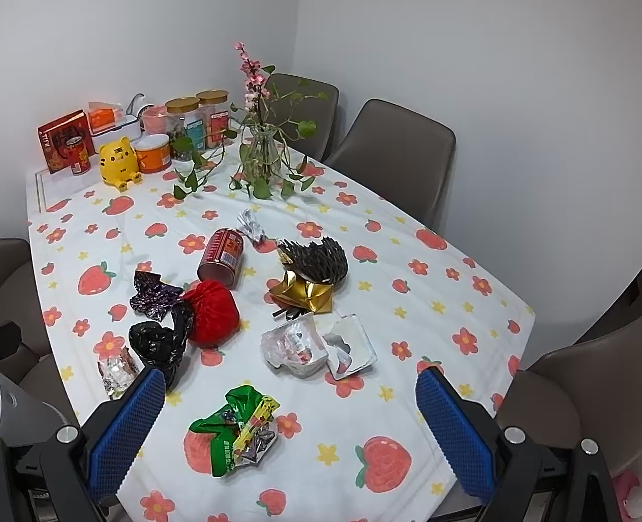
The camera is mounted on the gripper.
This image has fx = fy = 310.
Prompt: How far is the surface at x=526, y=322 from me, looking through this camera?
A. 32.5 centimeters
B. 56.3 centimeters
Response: B. 56.3 centimeters

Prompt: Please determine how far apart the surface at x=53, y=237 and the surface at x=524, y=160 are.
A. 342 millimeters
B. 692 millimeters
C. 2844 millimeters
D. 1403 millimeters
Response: D. 1403 millimeters

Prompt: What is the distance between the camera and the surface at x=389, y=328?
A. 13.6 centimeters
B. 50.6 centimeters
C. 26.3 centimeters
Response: B. 50.6 centimeters

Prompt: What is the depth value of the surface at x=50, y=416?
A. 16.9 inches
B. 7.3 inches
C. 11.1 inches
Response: A. 16.9 inches

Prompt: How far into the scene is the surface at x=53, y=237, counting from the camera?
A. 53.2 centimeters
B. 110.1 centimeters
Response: A. 53.2 centimeters

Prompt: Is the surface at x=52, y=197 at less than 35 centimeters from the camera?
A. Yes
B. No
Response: B. No

